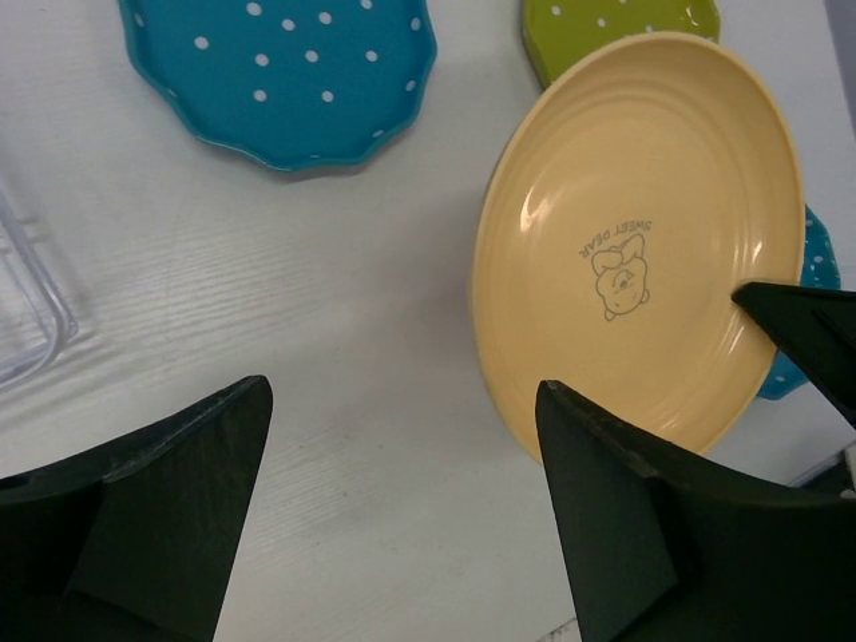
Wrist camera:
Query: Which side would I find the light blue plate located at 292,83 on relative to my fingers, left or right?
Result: left
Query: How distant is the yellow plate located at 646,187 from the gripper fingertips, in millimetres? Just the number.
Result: 164
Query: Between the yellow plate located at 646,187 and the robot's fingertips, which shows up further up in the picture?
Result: the yellow plate located at 646,187
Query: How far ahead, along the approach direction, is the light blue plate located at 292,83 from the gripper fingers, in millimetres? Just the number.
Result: 256
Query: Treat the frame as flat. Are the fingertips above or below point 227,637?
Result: above
